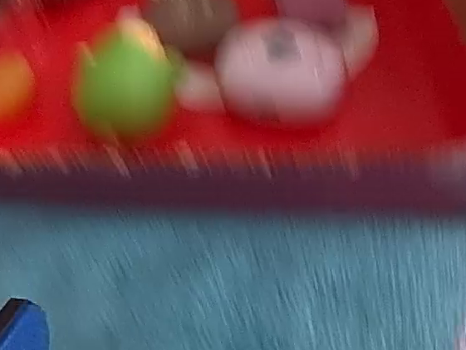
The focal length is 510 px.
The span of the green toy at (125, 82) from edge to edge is 4 cm.
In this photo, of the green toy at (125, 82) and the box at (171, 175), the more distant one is the green toy.
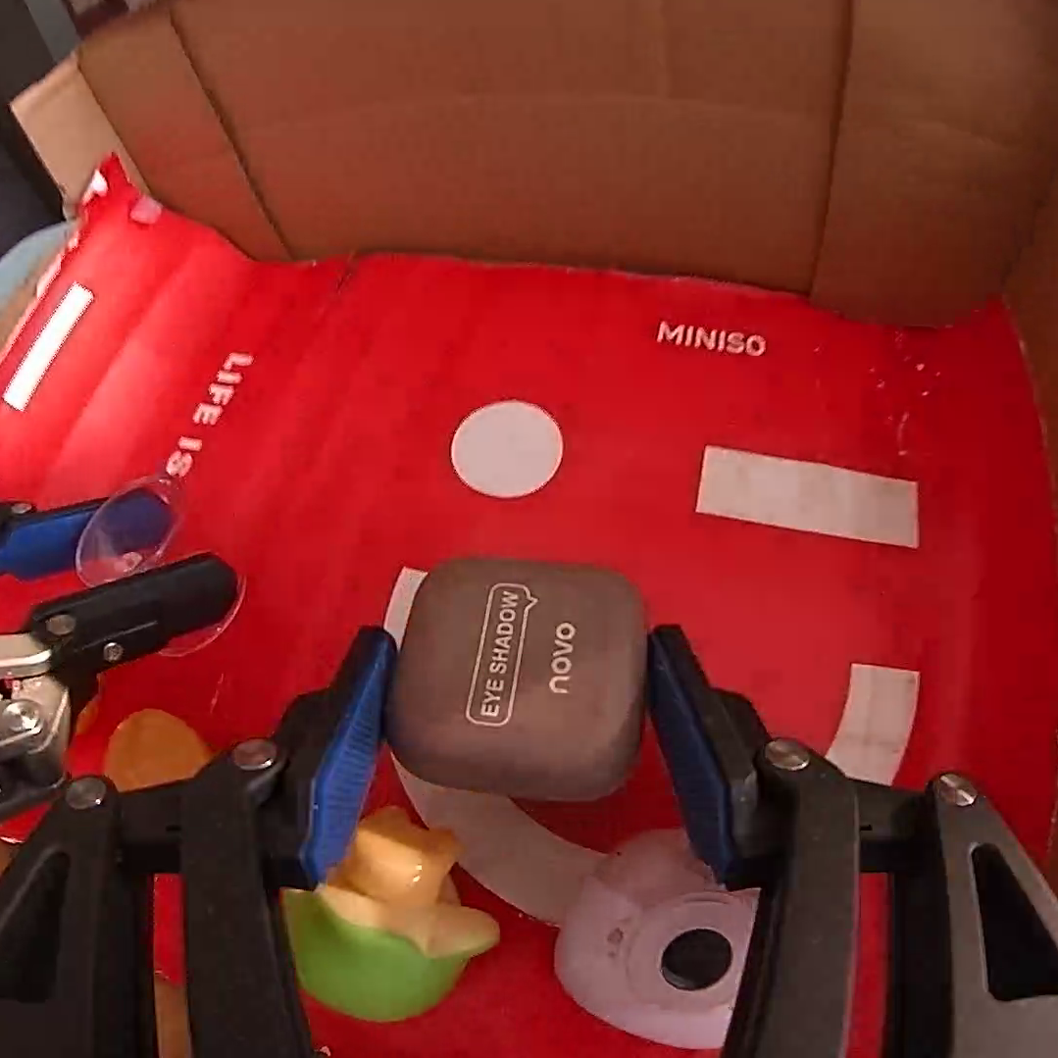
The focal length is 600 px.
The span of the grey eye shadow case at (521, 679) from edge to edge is 5 cm.
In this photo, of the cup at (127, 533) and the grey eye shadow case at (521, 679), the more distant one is the cup.
